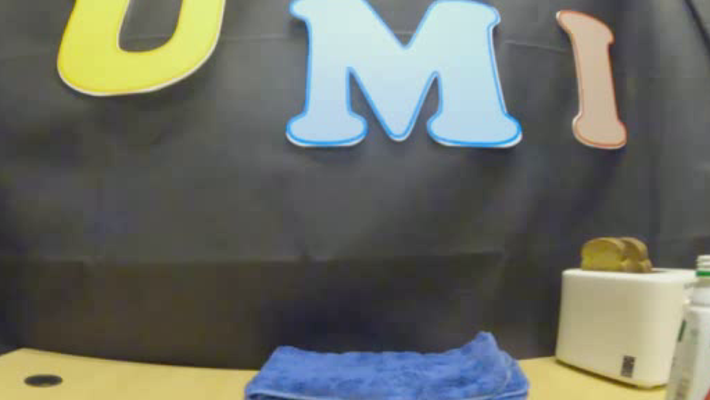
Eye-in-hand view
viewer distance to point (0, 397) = 372 millimeters
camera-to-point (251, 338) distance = 635 millimeters
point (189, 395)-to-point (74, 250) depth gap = 105 millimeters
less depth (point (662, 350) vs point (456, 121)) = point (662, 350)
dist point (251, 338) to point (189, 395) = 154 millimeters
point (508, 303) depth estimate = 680 millimeters
